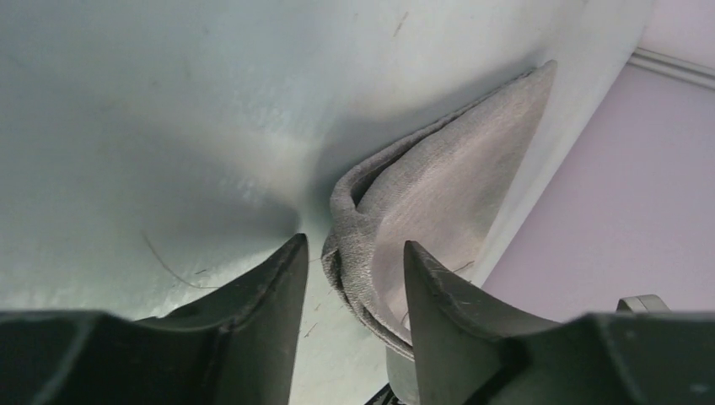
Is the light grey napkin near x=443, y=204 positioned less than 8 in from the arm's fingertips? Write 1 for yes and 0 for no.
1
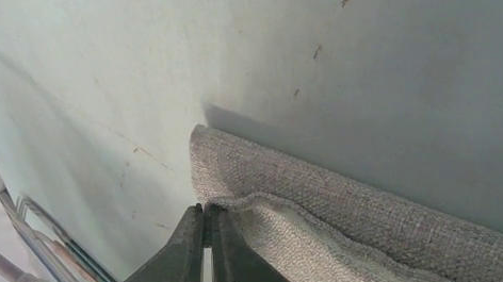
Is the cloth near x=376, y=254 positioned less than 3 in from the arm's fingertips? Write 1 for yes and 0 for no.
1
